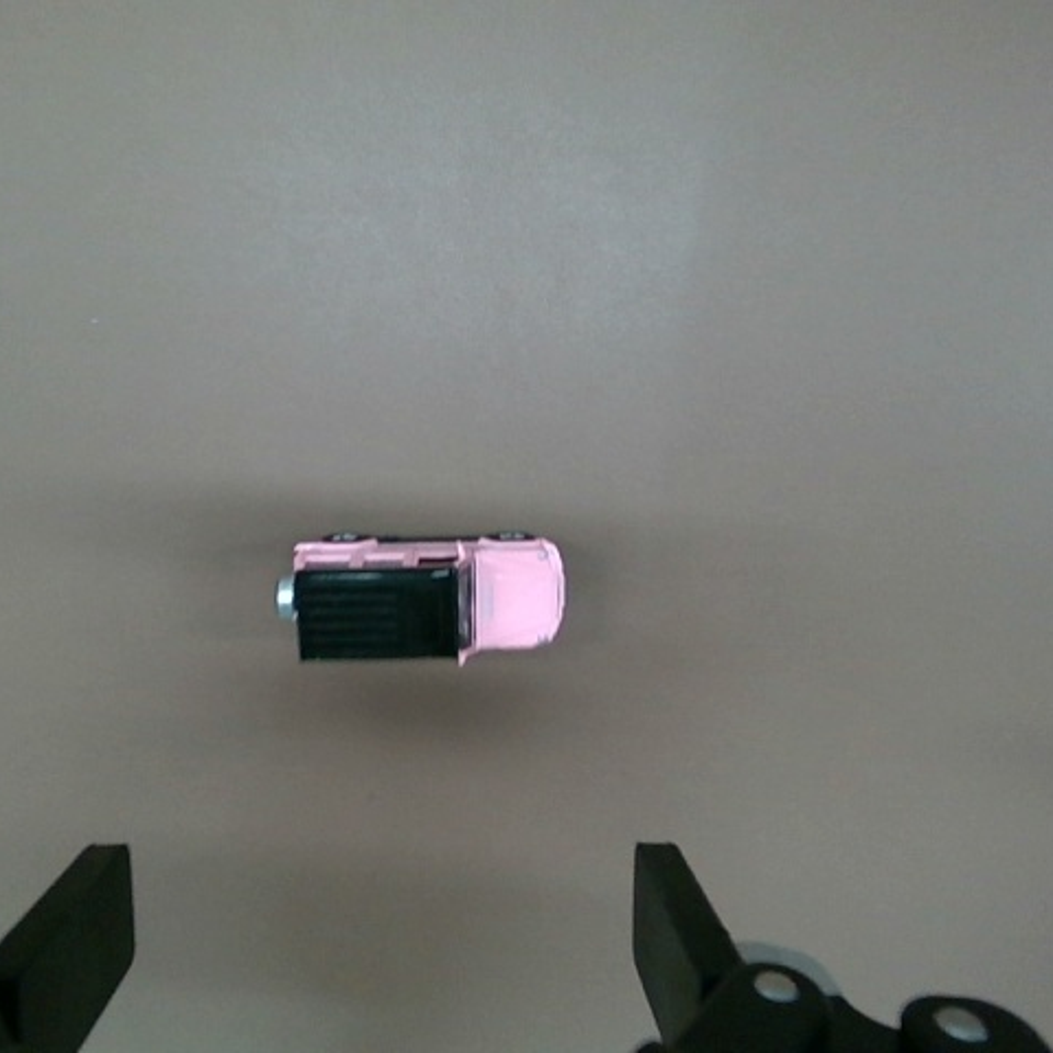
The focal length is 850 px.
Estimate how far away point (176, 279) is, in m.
0.390
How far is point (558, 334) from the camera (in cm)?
39.5
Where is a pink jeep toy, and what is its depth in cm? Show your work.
Pixel: (360, 597)
Opposite edges: (277, 598), (562, 598)
Size in the image = 562 - 277 = 285 px
Real size ≈ 13.0 cm
Distance from the camera = focal length * real size / size in the image = 850 * 13.0 / 285 = 38.8 cm
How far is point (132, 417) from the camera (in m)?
0.403
